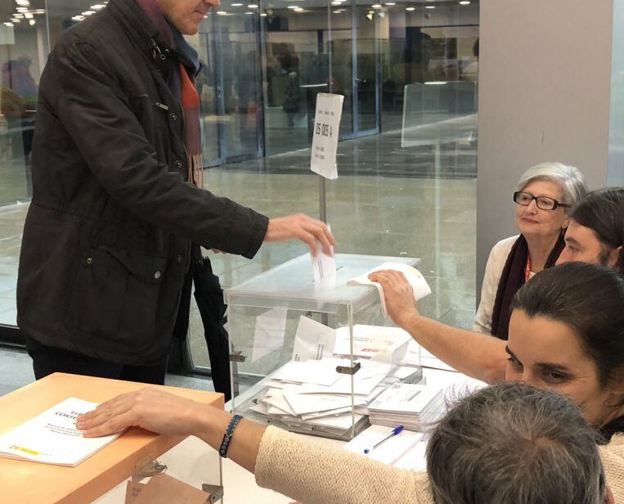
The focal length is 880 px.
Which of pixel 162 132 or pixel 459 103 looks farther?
pixel 459 103

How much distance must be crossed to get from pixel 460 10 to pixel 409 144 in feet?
1.96

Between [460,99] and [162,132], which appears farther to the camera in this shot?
[460,99]

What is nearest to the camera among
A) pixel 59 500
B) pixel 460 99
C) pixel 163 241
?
pixel 59 500

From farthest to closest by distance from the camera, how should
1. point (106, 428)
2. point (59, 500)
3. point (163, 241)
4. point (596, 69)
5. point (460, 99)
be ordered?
point (460, 99) → point (596, 69) → point (163, 241) → point (106, 428) → point (59, 500)

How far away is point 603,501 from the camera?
3.02 ft

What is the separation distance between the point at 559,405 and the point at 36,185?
138cm

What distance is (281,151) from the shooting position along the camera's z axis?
13.7ft

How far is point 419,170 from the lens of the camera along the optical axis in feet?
12.5

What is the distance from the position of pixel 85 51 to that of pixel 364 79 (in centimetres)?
206

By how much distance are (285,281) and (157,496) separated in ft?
2.79

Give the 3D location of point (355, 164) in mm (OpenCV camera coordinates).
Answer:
(193, -392, 3935)

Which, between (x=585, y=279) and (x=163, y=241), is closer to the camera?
(x=585, y=279)

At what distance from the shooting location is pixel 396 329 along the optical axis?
86.1 inches

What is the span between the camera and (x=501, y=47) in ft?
9.85

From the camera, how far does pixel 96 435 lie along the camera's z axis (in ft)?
3.96

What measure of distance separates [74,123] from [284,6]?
7.32ft

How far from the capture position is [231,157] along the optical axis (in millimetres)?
4224

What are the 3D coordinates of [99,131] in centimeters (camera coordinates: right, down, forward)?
(-45, -25, 185)

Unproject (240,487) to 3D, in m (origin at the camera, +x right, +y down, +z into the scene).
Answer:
(-0.14, 0.46, 1.71)

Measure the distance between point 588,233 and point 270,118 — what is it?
2342 millimetres

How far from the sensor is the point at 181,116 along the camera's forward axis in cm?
212

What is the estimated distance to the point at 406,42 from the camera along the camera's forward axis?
3.66 m
